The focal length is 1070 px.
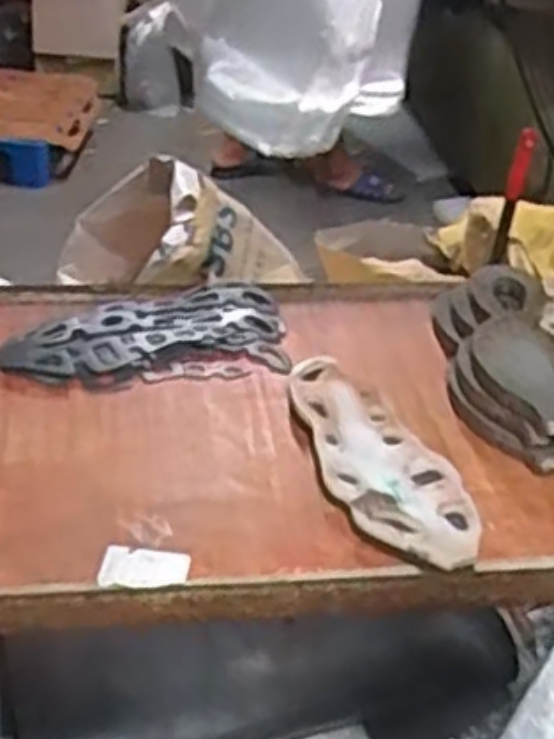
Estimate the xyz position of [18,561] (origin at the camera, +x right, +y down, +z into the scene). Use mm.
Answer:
(-214, 157, 916)

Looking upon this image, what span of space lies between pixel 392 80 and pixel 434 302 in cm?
34.8

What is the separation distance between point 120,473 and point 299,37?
437 millimetres

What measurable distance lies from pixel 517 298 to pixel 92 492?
0.53 m

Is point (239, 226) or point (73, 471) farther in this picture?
point (239, 226)

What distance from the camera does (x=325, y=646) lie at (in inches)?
47.92

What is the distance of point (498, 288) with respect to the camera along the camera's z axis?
1211 millimetres

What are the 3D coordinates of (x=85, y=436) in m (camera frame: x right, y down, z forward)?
(-0.190, 0.065, 1.082)

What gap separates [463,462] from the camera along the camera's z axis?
105.0cm

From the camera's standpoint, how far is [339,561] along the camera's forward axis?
95.5cm

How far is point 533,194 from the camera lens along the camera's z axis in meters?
2.52

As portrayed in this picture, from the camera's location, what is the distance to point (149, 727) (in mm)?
1210

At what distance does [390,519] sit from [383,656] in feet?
1.04

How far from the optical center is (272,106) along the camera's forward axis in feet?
2.97

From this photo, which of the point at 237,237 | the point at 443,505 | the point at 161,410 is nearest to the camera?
the point at 443,505

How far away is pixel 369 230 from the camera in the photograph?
253.6cm

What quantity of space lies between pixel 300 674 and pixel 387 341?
1.254ft

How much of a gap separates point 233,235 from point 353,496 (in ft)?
3.92

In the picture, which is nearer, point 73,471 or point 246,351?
point 73,471

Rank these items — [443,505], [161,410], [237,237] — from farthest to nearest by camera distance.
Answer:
[237,237] > [161,410] > [443,505]

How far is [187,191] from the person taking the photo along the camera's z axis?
2.02 metres

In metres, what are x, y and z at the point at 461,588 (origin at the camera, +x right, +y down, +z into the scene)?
(0.156, 0.182, 0.931)
